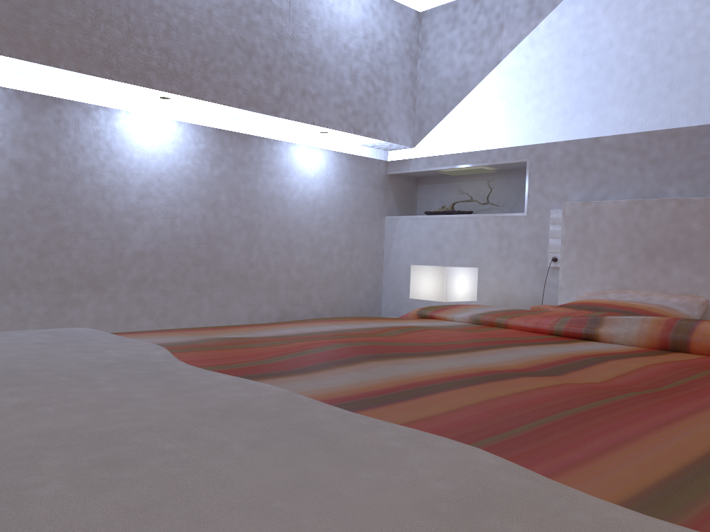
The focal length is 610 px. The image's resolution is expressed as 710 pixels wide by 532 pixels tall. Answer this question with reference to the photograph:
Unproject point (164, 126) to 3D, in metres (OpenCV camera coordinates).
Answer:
(-0.90, -0.66, 2.92)

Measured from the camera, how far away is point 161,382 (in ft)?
2.83

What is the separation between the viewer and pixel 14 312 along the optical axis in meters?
2.51

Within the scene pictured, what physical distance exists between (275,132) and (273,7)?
64cm

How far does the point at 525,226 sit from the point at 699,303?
96cm

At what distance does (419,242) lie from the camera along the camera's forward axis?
375 cm

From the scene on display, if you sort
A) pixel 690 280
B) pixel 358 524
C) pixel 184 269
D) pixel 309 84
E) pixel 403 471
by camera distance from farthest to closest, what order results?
pixel 309 84 > pixel 184 269 > pixel 690 280 > pixel 403 471 > pixel 358 524

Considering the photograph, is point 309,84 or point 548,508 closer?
point 548,508

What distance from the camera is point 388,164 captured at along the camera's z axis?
396 cm

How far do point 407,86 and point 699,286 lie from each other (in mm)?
2013

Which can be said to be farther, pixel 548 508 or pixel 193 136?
pixel 193 136

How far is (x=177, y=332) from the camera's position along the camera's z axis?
150 cm

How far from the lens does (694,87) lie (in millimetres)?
2636

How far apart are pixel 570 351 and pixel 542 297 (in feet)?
5.68

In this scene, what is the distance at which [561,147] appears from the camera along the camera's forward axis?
3.08 metres

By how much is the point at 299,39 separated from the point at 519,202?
1542 mm

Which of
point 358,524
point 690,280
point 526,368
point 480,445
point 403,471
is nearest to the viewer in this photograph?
point 358,524

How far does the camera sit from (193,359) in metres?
1.14

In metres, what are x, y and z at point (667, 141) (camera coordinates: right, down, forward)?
(1.38, -0.55, 2.71)

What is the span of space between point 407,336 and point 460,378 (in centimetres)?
59

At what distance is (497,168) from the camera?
3.60 meters

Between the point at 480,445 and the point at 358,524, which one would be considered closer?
the point at 358,524

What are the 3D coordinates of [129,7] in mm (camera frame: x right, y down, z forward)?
(-938, -1076, 2554)
